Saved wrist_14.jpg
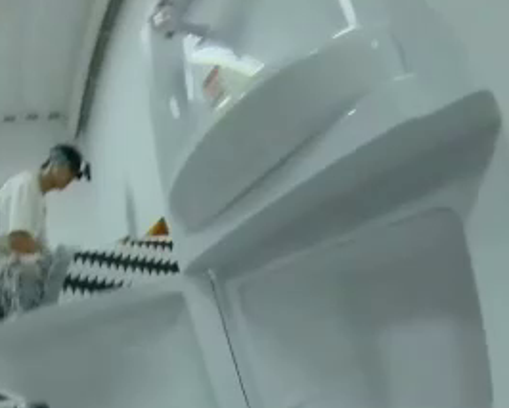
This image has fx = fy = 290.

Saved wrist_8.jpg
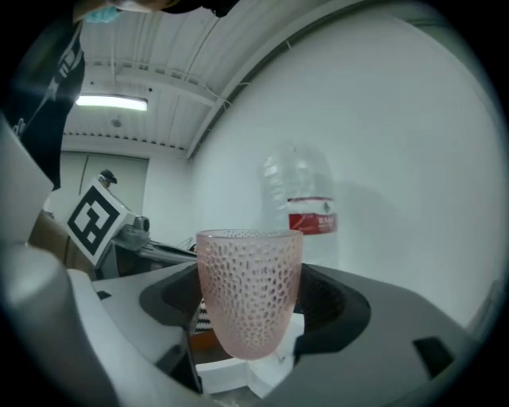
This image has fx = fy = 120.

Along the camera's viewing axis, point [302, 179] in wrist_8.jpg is 335 mm out.
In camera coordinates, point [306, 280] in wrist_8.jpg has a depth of 67 mm.
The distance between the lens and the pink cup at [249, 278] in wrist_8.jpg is 57 mm.
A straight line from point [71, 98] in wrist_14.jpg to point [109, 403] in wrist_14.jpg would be 3354 mm long.
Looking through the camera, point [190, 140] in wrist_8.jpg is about 2345 mm away.
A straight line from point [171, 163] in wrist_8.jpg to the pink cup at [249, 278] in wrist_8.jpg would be 3142 mm long.
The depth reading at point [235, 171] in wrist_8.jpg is 1069 mm.
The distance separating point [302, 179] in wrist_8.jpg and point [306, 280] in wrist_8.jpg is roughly 314 mm.
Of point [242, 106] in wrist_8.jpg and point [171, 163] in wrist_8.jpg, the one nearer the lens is point [242, 106] in wrist_8.jpg.
